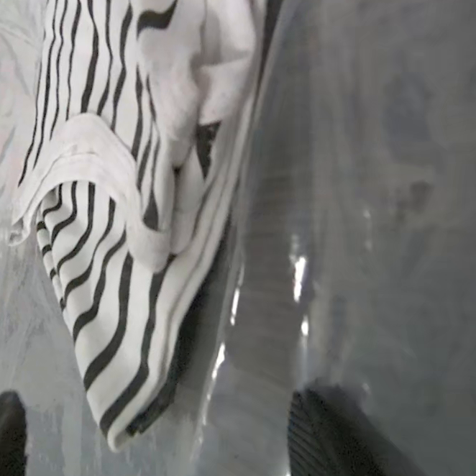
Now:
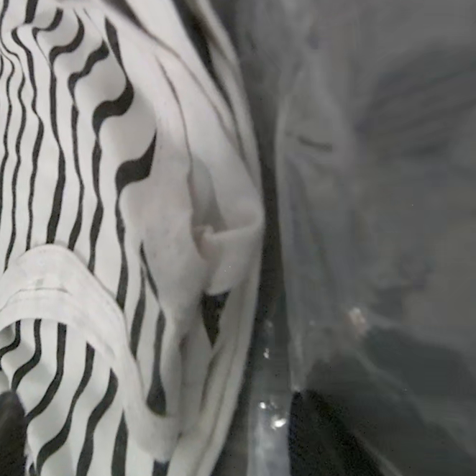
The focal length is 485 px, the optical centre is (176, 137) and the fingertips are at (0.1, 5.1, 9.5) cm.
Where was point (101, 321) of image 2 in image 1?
[118, 171]
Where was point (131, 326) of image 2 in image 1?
[140, 168]
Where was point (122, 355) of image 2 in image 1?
[130, 193]
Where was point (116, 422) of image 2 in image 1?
[124, 254]
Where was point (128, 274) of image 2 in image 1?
[142, 127]
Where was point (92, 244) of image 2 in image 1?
[115, 106]
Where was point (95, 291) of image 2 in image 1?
[115, 147]
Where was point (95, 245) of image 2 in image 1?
[117, 106]
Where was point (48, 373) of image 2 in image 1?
[81, 228]
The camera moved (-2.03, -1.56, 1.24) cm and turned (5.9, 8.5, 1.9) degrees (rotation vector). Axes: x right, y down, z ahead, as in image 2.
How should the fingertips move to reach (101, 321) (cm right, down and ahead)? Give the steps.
In image 1: (118, 171)
Lens distortion: small, but non-square pixels can throw off triangulation
Estimated depth ≈ 13.0 cm
Right of the camera ≈ -2.0 cm
Down from the camera ≈ 4.6 cm
Offset = (right, down, depth) - fingertips = (-2.0, 4.6, 13.0) - (0.1, 5.1, 9.5) = (-2.1, -0.5, 3.5) cm
Is that point where the fingertips would close? no
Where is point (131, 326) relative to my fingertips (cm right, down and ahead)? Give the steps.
In image 1: (140, 168)
Lens distortion: small, but non-square pixels can throw off triangulation
Estimated depth ≈ 11.4 cm
Right of the camera ≈ -1.0 cm
Down from the camera ≈ 4.2 cm
Offset = (right, down, depth) - fingertips = (-1.0, 4.2, 11.4) - (0.1, 5.1, 9.5) = (-1.1, -0.9, 1.9) cm
Is that point where the fingertips would close? no
